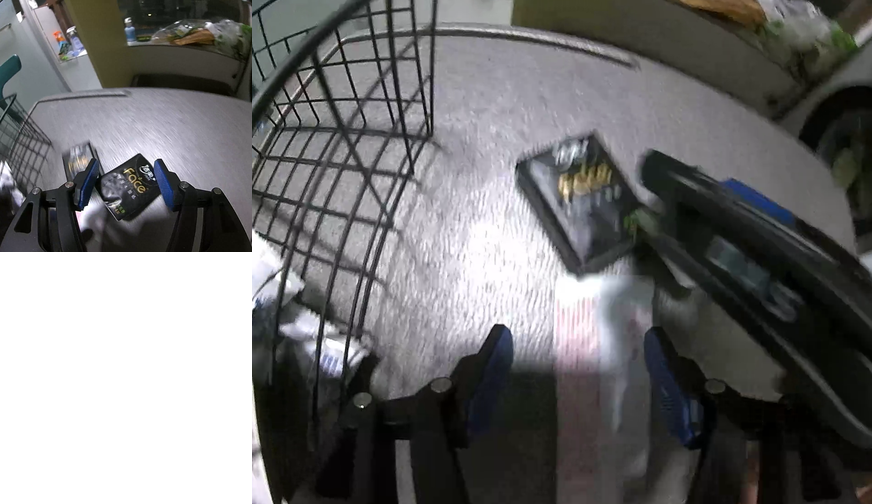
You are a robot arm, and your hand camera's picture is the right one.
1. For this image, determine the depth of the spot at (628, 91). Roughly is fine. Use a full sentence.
In camera coordinates, the spot at (628, 91) has a depth of 17 cm.
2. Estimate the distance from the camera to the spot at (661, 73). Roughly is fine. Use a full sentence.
The estimated depth of the spot at (661, 73) from the camera is 19 cm.
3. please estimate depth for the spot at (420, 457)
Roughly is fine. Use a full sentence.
Looking through the camera, the spot at (420, 457) is about 5 cm away.
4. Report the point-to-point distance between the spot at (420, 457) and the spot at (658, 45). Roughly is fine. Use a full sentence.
The spot at (420, 457) and the spot at (658, 45) are 84 cm apart.
